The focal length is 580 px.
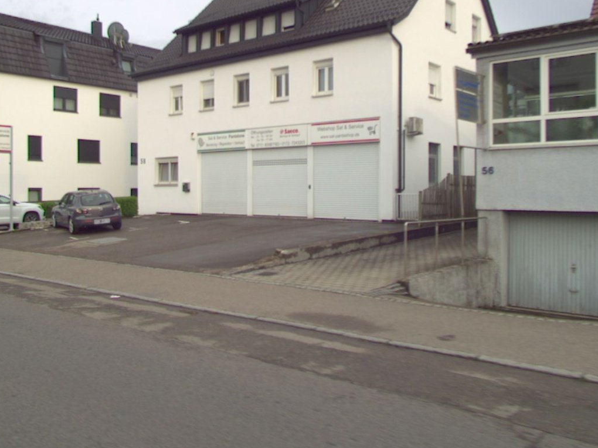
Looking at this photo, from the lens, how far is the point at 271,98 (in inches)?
927

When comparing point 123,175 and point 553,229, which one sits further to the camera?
point 123,175

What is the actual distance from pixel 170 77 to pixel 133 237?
11080mm

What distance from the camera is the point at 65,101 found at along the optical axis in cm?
3215

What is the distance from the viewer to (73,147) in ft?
107

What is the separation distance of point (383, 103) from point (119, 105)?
20.4 m

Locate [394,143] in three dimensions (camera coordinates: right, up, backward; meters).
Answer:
(3.31, 2.75, -20.45)

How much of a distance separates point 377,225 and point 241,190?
6.65m

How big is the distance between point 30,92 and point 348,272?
25492 mm

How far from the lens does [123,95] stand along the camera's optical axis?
35073 millimetres

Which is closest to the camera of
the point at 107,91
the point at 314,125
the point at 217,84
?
the point at 314,125

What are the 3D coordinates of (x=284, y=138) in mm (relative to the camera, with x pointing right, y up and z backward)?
(-598, 3313, -23087)

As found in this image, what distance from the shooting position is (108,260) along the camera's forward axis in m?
14.1

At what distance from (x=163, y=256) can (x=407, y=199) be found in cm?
985

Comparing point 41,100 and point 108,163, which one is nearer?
point 41,100

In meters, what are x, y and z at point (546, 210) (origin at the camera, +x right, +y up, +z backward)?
(5.05, 0.28, -12.40)

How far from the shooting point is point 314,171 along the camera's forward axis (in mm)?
22513

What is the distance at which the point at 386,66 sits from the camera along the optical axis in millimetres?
20214

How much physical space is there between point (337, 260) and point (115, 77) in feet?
86.5

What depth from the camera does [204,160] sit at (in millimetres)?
26099

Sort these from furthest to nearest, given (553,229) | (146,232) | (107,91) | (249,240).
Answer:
(107,91)
(146,232)
(249,240)
(553,229)

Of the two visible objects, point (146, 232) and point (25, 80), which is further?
point (25, 80)

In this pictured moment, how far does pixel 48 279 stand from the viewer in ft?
37.7
